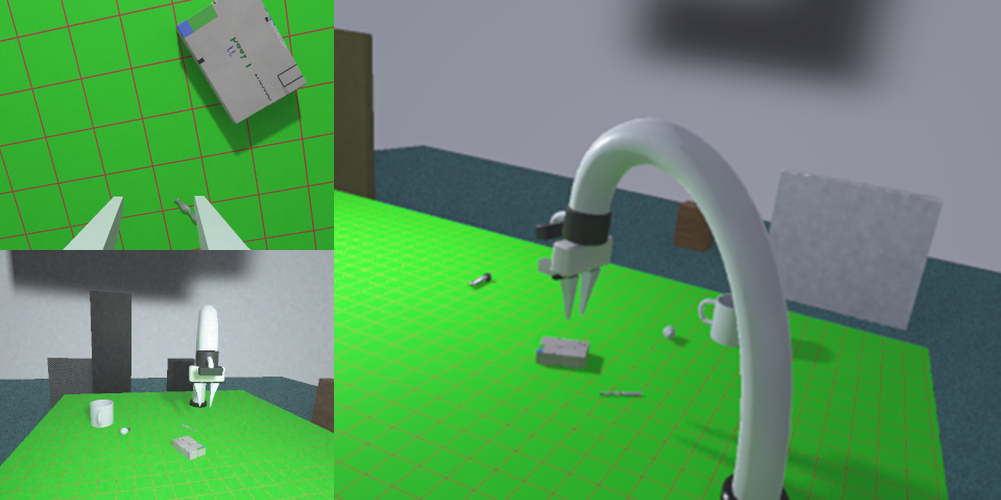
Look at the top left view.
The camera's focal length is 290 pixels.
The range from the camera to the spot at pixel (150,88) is 24 centimeters.
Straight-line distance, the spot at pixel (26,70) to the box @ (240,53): 17 centimeters.
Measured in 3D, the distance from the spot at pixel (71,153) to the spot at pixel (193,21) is 15 centimeters.
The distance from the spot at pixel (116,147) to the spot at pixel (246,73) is 12 centimeters.
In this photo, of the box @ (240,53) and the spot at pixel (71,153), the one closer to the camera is the box @ (240,53).
